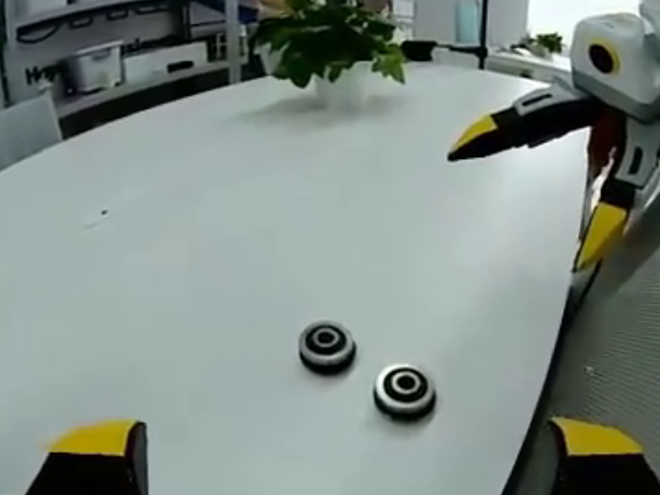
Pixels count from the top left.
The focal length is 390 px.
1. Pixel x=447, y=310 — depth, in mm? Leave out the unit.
345
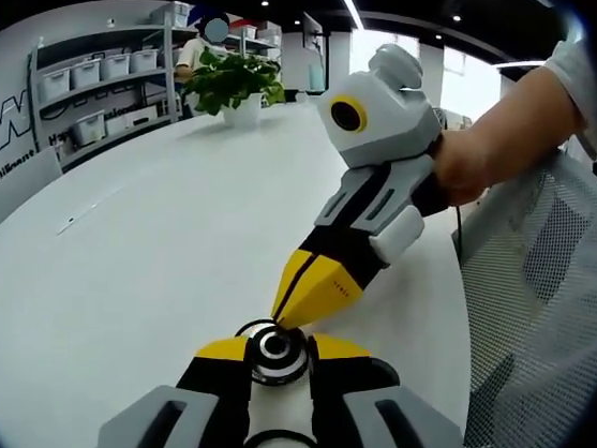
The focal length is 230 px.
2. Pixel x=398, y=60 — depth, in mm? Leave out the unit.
108
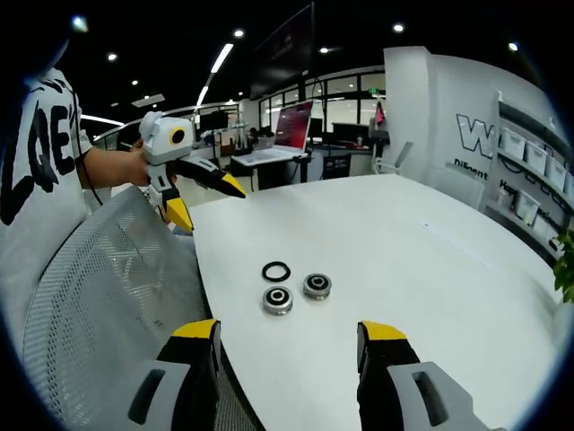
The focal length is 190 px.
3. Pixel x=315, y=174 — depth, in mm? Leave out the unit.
2085
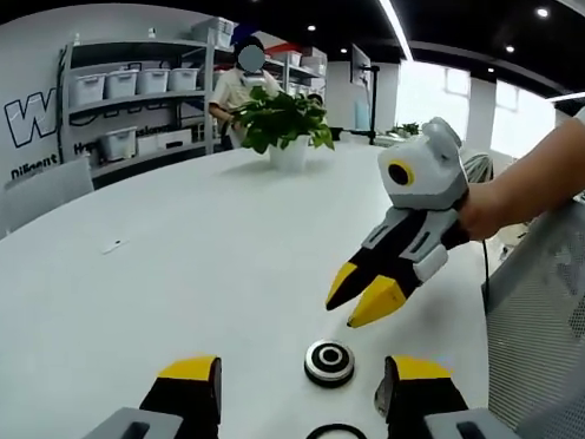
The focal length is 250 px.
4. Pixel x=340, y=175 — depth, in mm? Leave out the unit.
832
